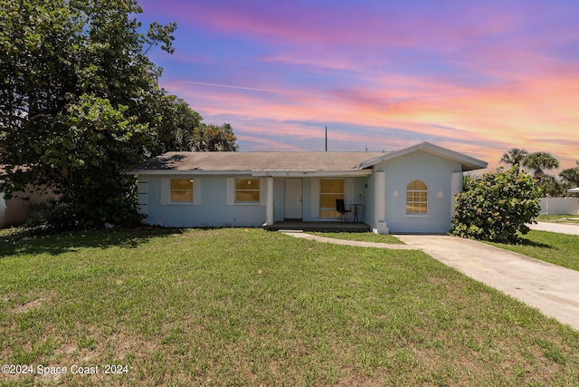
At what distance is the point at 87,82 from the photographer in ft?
34.9

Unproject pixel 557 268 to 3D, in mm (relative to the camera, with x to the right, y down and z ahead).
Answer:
(6110, 1710, 6930)

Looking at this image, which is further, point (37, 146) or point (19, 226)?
point (19, 226)

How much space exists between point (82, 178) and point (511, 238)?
1606 centimetres

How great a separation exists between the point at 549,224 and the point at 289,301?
20.3 m

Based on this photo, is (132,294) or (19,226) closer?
(132,294)

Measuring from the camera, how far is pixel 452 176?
38.2ft

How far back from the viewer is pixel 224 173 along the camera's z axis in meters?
12.7

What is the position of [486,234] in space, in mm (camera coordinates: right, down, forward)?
(6857, 1419, 10602)

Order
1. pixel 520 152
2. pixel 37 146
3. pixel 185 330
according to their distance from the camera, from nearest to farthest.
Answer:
pixel 185 330
pixel 37 146
pixel 520 152

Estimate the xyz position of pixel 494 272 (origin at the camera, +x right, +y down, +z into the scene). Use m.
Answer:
(4.38, 1.68, 6.50)

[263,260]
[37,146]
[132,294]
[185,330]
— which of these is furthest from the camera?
[37,146]

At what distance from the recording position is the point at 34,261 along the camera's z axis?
22.8ft

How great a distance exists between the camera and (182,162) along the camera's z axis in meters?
14.5

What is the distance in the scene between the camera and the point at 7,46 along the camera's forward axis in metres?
8.73

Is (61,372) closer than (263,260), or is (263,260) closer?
(61,372)

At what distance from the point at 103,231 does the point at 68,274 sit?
20.9ft

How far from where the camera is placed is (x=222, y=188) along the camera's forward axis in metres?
13.3

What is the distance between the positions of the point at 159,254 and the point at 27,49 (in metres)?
8.21

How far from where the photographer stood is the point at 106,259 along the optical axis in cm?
713

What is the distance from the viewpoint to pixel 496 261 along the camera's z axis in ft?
24.5

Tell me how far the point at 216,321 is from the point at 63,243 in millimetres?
7969

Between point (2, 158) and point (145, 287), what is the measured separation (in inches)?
407
